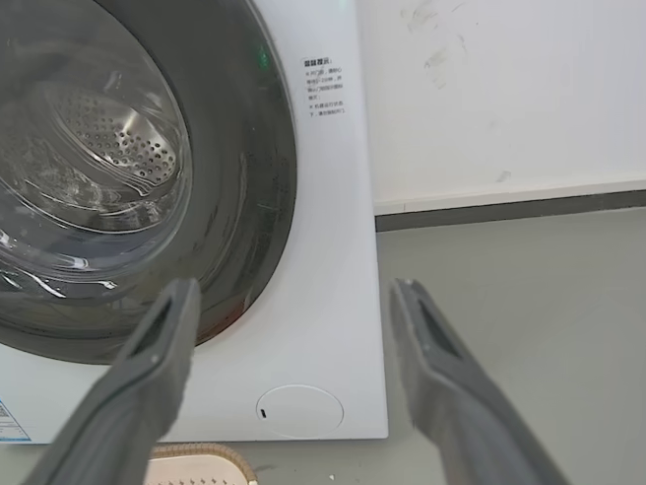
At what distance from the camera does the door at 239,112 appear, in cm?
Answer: Approximately 38.2 cm.
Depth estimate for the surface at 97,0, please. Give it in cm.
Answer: Around 36.3 cm.
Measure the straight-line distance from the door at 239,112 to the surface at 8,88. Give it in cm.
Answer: My estimate is 25.9 cm.
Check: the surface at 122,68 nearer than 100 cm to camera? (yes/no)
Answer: Yes
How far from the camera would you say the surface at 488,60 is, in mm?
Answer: Roughly 959 mm from the viewpoint.
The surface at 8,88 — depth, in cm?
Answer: It's 46.0 cm away.
